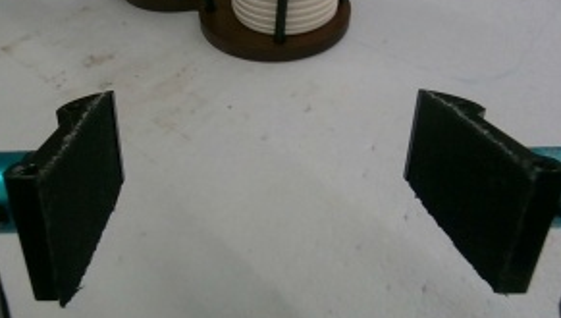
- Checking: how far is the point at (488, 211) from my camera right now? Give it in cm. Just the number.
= 8.8
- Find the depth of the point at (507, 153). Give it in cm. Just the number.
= 8.2
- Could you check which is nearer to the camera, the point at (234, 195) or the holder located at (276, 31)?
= point at (234, 195)
